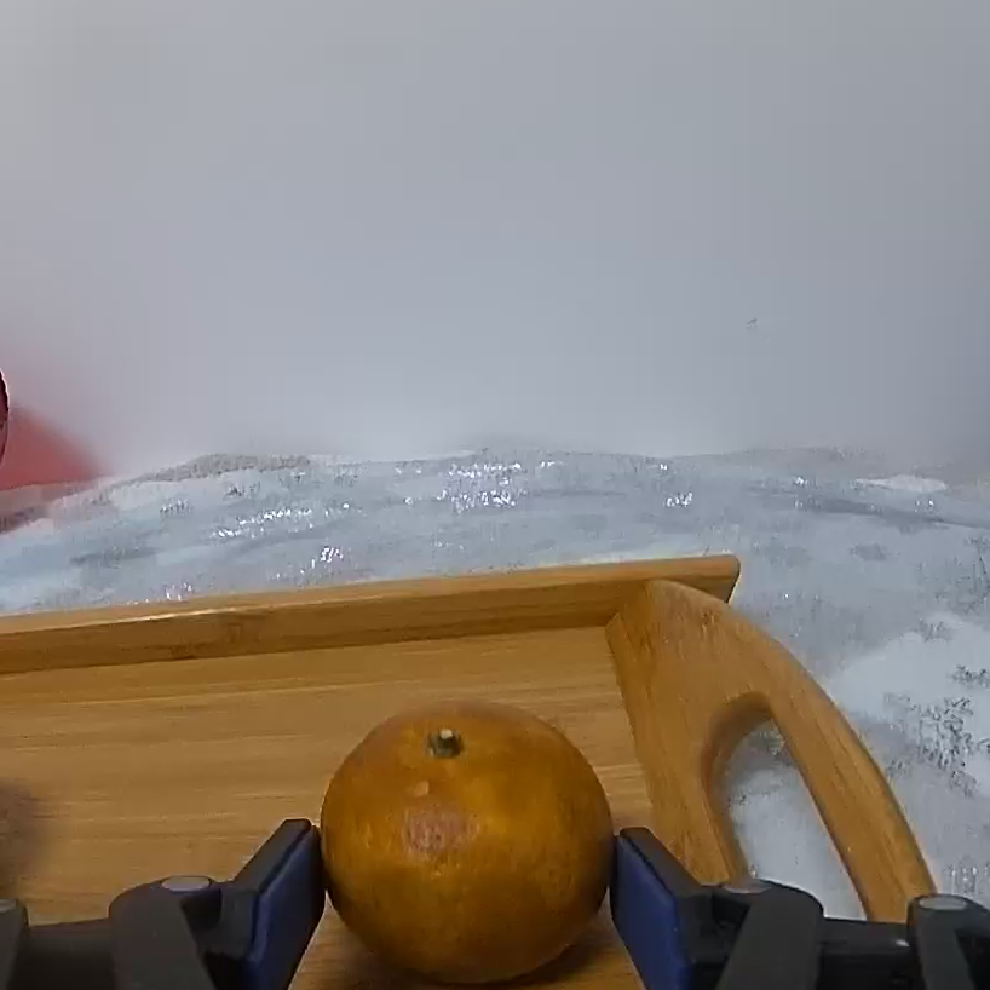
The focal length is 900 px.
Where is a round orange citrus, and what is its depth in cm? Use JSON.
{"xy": [466, 821], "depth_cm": 14.0}
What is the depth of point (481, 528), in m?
0.390
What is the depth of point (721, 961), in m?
0.093
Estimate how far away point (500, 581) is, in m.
0.271
